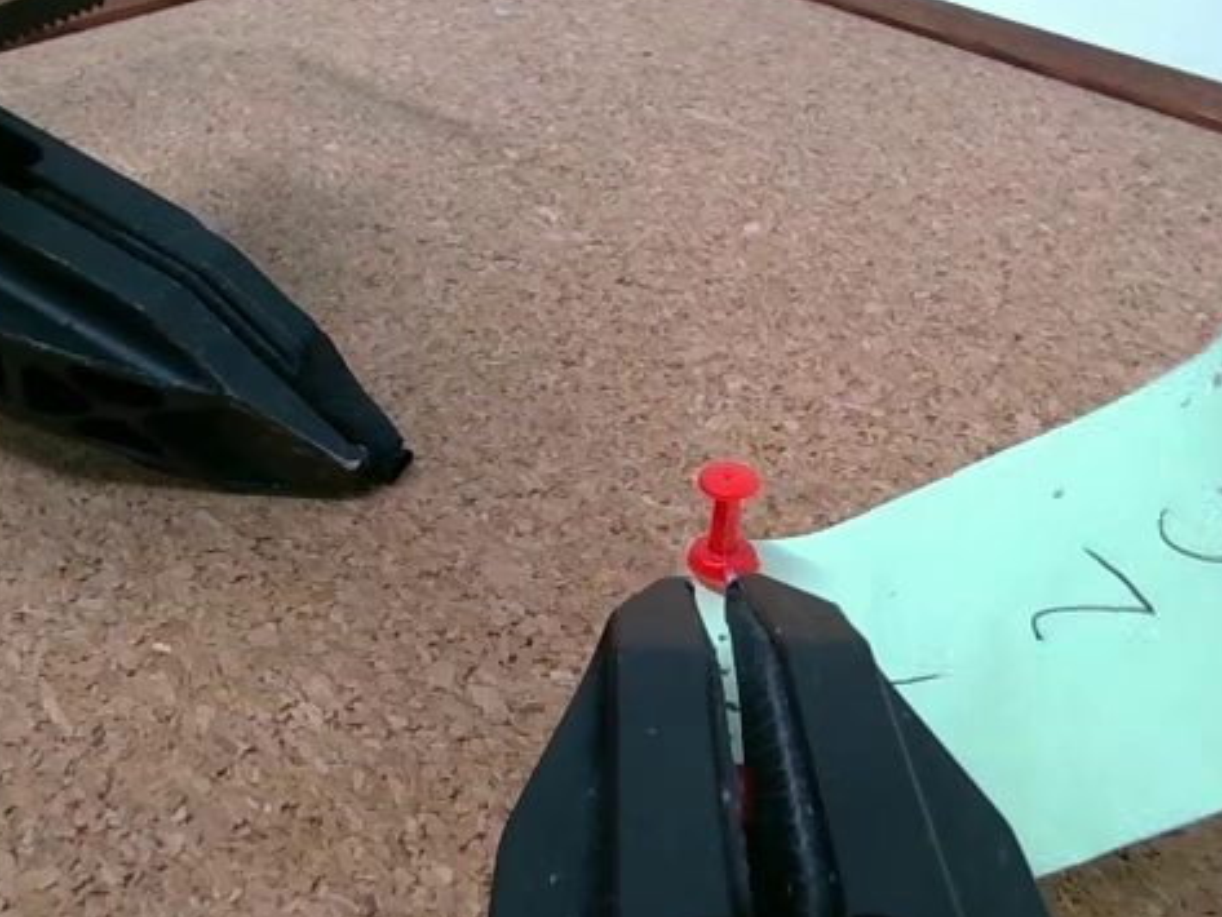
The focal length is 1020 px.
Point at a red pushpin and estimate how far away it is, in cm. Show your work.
Pixel: (722, 556)
Opposite edges: (722, 590), (726, 463)
Apparent size = sqrt((726 - 722)^2 + (590 - 463)^2) = 127 px
Physical size ≈ 1.5 cm
Distance from the camera = focal length * physical size / apparent size = 1020 * 1.5 / 127 = 12.0 cm
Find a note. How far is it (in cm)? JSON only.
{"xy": [1166, 610], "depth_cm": 9.1}
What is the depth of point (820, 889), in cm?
6.1
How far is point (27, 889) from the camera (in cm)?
9.3
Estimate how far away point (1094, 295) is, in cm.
16.0
